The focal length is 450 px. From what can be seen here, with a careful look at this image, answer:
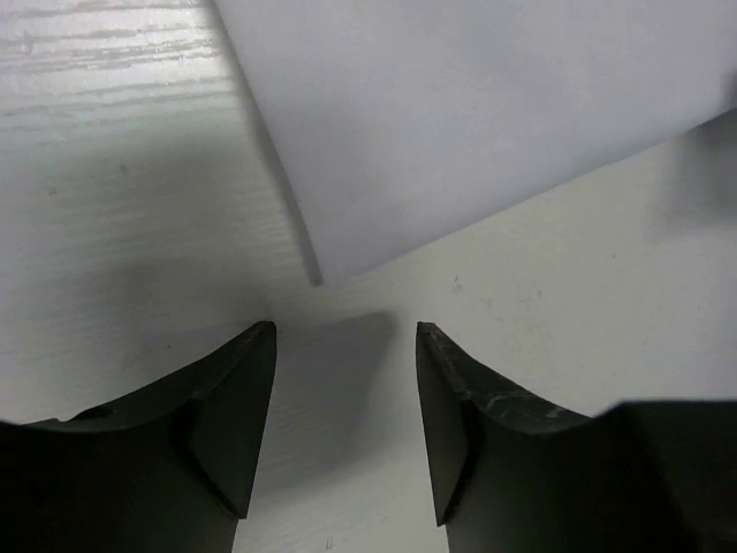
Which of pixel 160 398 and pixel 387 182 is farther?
pixel 387 182

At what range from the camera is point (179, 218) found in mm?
130

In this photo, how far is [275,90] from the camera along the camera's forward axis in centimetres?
12.8

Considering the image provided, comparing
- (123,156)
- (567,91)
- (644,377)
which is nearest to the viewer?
(123,156)

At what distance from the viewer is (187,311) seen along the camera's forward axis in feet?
0.457

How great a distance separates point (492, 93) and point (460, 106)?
0.013 meters

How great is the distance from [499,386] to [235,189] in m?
0.091

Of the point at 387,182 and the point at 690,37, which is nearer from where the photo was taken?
the point at 387,182

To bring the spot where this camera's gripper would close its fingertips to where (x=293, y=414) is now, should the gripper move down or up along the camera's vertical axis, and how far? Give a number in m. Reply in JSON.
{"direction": "down", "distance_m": 0.032}

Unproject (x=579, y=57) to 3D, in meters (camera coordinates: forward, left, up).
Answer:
(0.159, -0.078, 0.080)

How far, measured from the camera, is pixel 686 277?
0.717ft

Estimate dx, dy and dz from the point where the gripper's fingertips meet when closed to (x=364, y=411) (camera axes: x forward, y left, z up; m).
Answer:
(0.026, -0.007, -0.034)

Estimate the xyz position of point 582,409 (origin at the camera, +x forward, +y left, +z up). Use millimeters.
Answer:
(222, -110, -64)

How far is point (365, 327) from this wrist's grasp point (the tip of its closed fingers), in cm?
1.6

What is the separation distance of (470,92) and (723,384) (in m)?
0.241

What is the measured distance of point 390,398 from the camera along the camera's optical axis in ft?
0.582

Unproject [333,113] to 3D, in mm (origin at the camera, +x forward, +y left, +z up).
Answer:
(136, 8, 50)

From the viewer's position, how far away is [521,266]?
18.0 centimetres

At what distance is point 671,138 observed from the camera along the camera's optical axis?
0.613 ft

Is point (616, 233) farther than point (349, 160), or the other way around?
point (616, 233)

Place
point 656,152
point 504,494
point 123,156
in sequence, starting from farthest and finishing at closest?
point 656,152, point 123,156, point 504,494

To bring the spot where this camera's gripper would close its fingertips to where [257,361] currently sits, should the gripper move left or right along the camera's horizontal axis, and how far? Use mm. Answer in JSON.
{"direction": "left", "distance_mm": 22}

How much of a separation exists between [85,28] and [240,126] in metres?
0.042

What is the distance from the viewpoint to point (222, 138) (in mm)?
128

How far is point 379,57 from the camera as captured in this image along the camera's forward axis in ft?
0.444

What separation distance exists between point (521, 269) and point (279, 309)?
9.7cm

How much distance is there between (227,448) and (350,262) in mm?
75
